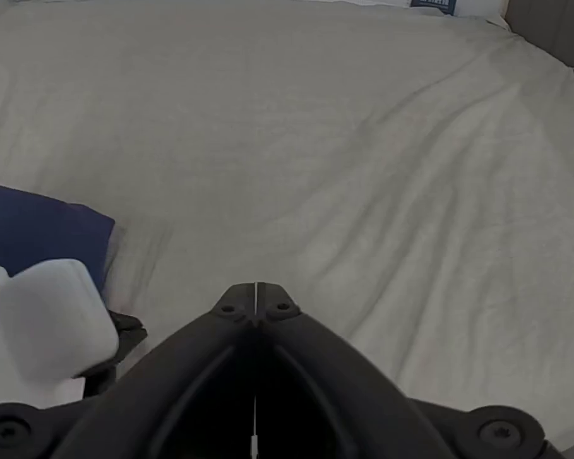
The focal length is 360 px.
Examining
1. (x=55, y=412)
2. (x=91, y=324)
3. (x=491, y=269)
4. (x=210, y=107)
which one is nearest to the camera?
(x=55, y=412)

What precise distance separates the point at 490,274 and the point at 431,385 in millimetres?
137

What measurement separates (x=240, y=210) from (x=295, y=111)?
203 millimetres

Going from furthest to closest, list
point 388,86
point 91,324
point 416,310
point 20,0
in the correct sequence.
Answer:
point 20,0, point 388,86, point 416,310, point 91,324

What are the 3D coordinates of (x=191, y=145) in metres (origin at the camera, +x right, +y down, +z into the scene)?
(-0.119, -0.102, 0.427)

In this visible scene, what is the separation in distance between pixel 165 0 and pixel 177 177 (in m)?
0.795

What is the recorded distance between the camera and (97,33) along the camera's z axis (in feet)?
2.130

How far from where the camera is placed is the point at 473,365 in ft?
0.917

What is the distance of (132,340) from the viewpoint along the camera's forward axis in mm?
241

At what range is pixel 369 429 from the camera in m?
0.060

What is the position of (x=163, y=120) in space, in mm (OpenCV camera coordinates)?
(-170, -145, 454)

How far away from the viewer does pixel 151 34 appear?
0.658 meters

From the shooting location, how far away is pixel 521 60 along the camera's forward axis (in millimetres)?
710

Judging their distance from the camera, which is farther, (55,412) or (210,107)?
(210,107)

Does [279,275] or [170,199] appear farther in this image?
[170,199]

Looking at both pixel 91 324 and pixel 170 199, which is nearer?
pixel 91 324

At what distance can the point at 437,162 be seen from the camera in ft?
1.453

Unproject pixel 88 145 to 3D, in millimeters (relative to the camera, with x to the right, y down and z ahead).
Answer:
(-257, -98, 406)

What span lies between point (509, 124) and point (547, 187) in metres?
0.147

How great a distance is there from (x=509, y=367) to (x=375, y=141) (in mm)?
320

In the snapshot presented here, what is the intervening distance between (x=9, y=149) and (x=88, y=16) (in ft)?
1.968

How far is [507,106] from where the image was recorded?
0.551 metres

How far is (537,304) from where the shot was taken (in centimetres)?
31.6
